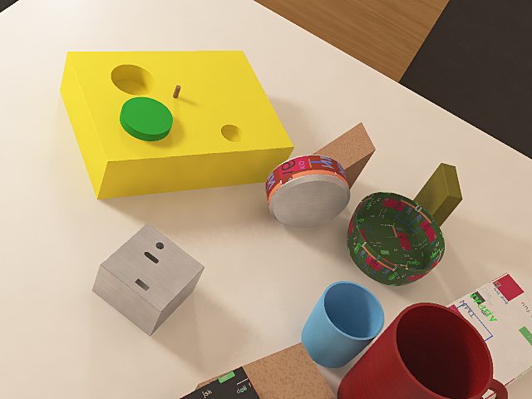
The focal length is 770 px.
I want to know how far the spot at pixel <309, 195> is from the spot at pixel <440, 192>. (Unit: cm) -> 16.3
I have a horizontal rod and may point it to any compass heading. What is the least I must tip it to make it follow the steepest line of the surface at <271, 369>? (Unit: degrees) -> 0
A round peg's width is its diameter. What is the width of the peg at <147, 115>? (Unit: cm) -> 5.1
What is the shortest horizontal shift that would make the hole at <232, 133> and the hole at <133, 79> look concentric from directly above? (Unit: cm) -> 11.7
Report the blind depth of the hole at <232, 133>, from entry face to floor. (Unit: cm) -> 0.8
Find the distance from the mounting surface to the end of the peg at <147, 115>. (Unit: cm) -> 1.0
